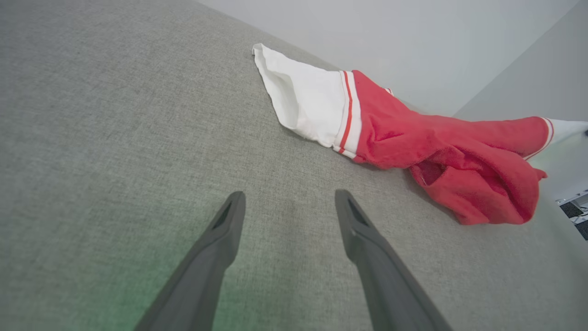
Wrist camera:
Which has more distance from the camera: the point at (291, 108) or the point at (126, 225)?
the point at (291, 108)
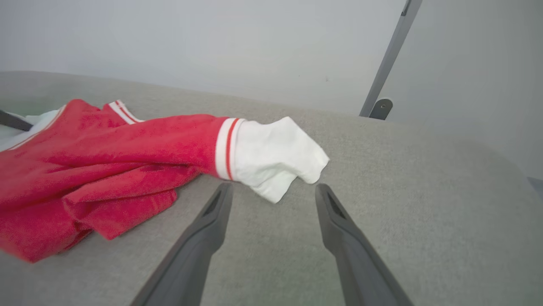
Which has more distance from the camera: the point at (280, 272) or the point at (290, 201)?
the point at (290, 201)
